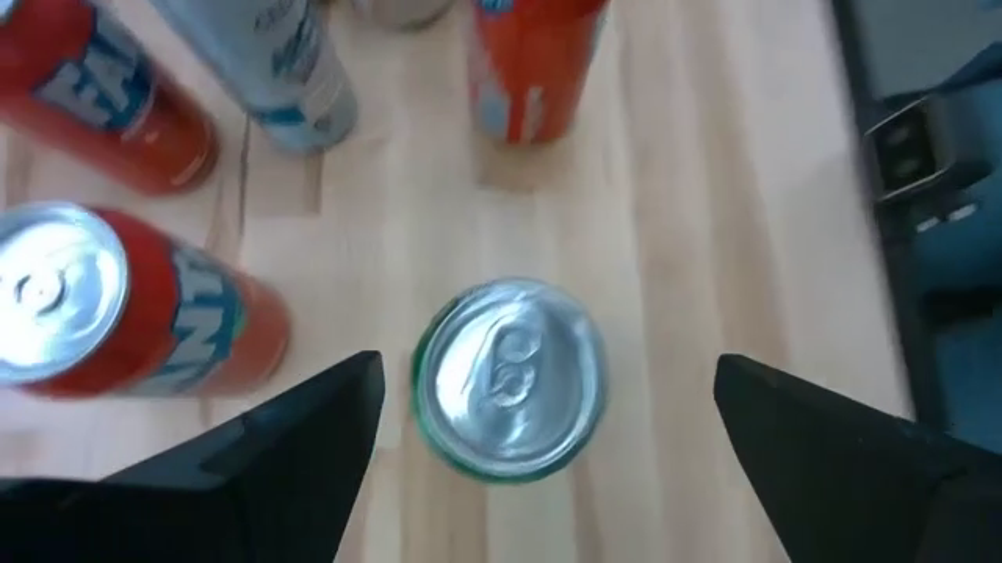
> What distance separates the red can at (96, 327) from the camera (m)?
0.149 m
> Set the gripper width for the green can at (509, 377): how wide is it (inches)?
2.3 in
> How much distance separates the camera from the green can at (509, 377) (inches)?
5.8 in
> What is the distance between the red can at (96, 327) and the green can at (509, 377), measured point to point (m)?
0.124 m
